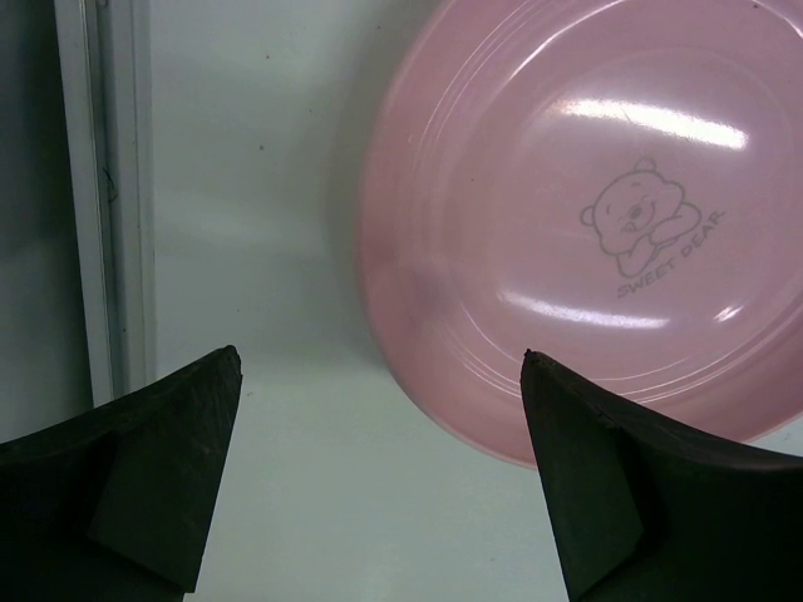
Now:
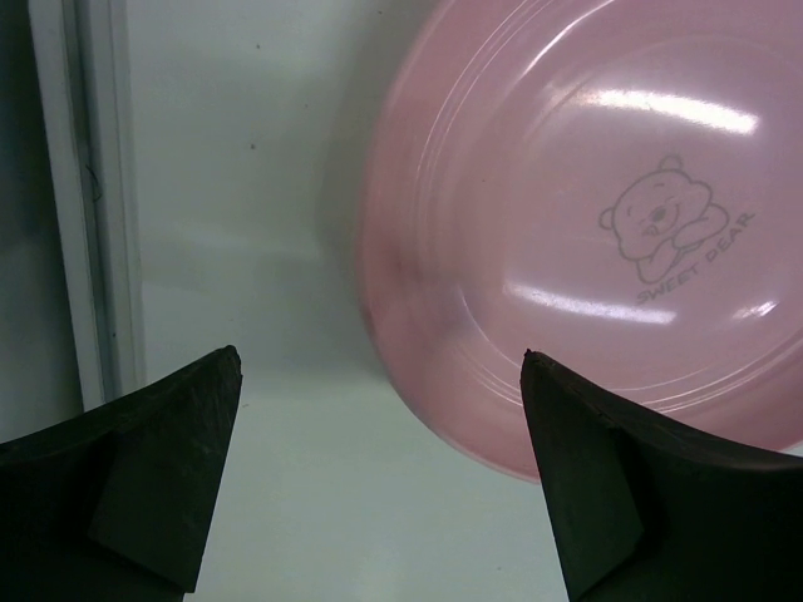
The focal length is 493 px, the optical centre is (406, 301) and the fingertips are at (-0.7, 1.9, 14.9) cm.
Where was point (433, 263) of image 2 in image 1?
[426, 256]
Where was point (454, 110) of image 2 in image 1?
[445, 115]
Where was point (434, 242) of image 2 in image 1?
[427, 236]
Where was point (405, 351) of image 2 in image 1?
[401, 337]
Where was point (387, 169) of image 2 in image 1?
[383, 168]
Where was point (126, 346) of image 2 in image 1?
[136, 341]
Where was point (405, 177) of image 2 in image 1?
[400, 176]
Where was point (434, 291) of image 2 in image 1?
[427, 282]
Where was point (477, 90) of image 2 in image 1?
[466, 96]
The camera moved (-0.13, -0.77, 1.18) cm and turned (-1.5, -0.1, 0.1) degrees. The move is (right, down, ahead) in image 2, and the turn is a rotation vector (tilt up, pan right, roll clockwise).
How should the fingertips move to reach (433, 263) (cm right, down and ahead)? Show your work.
Same point in image 1: (426, 256)
Lens distortion: small
Without the rotation = (426, 256) rotated by (1.5, 0.1, -0.1) degrees = (427, 243)
Disparity in y = 243 − 263 = -20 px
Pixels from centre = 243 − 301 = -58 px
Depth = (focal length × move down − pixels from centre × move ahead) / disparity = (493 × (-0.77) − (-58) × 1.18) / (-20) = (-379.61 − (-68.44)) / (-20) = -311.17 / (-20) = 15.6 cm
Right of the camera = (x − centre x) × depth / focal length = (433 − 406) × 15.6 / 493 = 0.9 cm
Down from the camera = (y − centre y) × depth / focal length = (263 − 301) × 15.6 / 493 = -1.2 cm
From the fingertips = (right, down, depth) − fingertips = (0.9, -1.2, 15.6) − (-0.7, 1.9, 14.9) = (1.6, -3.1, 0.7) cm
Between the fingers? no
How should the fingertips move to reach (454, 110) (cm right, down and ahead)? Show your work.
Same point in image 1: (445, 115)
Lens distortion: small, but the parallax is too slight for a reliable depth
Depth by eye ≈ 13.2 cm
Right of the camera = (x − centre x) × depth / focal length = (454 − 406) × 13.2 / 493 = 1.3 cm
Down from the camera = (y − centre y) × depth / focal length = (110 − 301) × 13.2 / 493 = -5.1 cm
From the fingertips = (right, down, depth) − fingertips = (1.3, -5.1, 13.2) − (-0.7, 1.9, 14.9) = (2.0, -7.0, -1.7) cm
Between the fingers? no
